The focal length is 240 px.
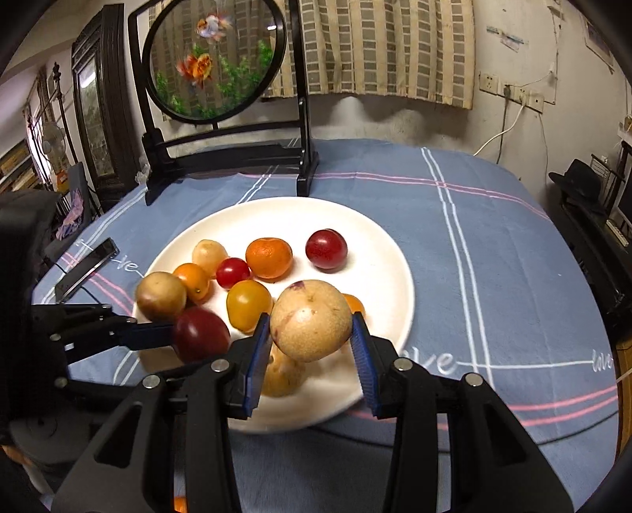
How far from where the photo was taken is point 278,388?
13.7cm

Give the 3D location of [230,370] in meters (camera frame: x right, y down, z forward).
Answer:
(-0.028, 0.039, 0.073)

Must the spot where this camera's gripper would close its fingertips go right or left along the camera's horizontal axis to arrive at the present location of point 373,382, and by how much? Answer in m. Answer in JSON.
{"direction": "right", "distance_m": 0.019}

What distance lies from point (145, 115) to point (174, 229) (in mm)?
299

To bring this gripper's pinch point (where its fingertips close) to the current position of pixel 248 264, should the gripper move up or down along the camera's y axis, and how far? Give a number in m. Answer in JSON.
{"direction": "up", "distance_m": 0.030}

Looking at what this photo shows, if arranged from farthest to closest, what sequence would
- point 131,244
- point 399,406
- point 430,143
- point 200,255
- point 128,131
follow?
point 128,131, point 430,143, point 131,244, point 200,255, point 399,406

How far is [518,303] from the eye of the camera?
0.173 metres

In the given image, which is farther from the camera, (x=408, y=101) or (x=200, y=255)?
(x=408, y=101)

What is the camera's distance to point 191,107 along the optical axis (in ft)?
1.151

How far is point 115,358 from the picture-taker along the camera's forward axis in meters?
0.172

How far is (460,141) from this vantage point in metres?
0.787

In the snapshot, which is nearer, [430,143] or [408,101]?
[408,101]

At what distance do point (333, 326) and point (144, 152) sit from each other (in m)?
1.710

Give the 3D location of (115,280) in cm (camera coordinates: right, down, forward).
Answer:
(-27.2, 3.1, 25.2)

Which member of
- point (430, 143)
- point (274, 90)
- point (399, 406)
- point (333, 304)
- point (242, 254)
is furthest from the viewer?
point (430, 143)

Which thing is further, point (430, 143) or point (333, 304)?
point (430, 143)

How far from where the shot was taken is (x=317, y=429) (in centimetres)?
13.4

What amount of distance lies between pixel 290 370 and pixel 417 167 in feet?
1.280

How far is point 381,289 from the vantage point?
201mm

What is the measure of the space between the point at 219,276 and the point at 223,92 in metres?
0.334

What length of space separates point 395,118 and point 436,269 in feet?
2.852

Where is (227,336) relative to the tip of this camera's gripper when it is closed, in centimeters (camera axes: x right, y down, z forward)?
(-5.9, 1.7, 2.4)

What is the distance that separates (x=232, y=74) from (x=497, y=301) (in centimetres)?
48.5

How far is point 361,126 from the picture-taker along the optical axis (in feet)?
2.947

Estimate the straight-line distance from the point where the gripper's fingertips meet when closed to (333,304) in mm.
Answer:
28

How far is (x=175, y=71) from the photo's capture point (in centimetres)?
29.6

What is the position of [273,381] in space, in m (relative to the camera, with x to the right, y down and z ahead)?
(-0.025, 0.078, 0.137)
